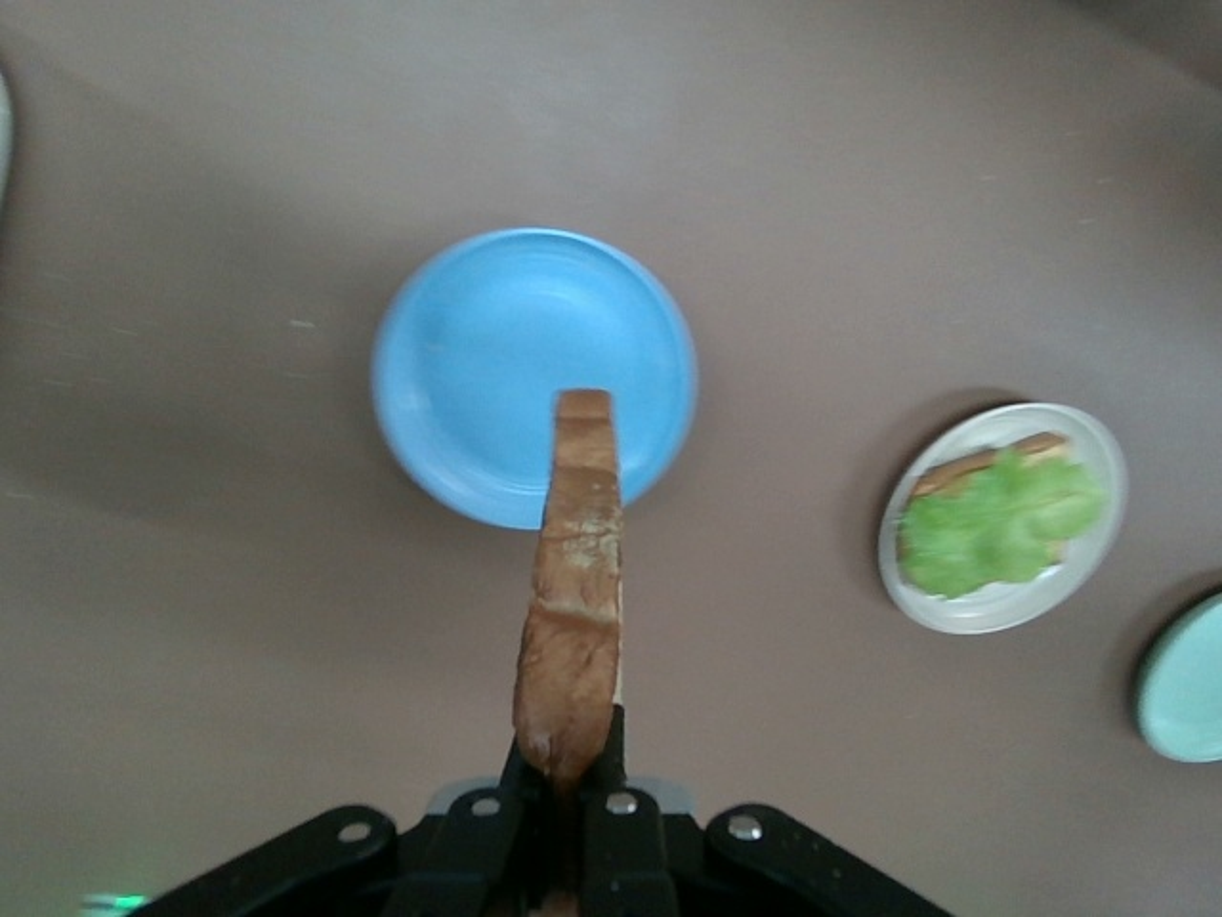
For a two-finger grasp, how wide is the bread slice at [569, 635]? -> Approximately 2cm.
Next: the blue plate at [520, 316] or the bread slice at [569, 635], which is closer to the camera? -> The bread slice.
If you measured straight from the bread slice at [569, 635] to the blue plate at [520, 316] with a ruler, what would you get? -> Approximately 36cm.
